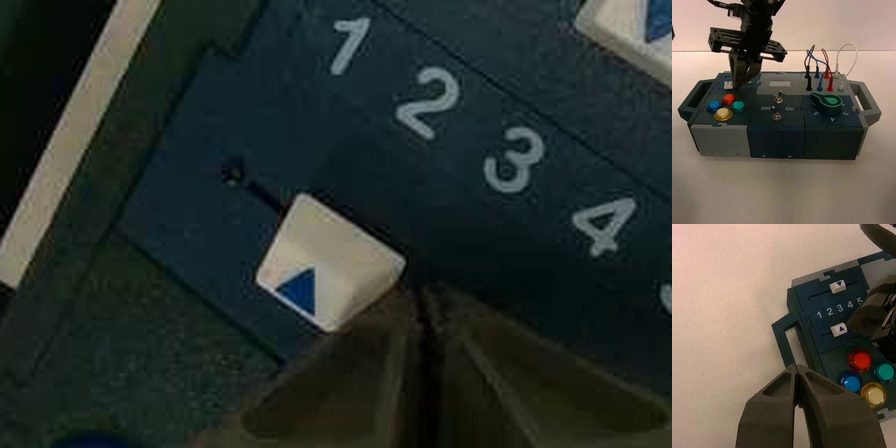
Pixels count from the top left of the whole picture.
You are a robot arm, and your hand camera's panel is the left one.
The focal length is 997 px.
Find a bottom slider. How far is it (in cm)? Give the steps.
Position in the image: (332, 262)
Endpoints: (299, 313), (356, 225)
Apparent size = sqrt((356 - 299)^2 + (313 - 225)^2) = 105 px
Physical size ≈ 1.5 cm
Distance from the camera = focal length * physical size / apparent size = 997 * 1.5 / 105 = 14.2 cm
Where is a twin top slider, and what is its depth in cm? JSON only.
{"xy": [668, 15], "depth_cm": 11.4}
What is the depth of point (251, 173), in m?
0.15
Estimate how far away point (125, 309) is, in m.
0.17
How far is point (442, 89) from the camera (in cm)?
14.0
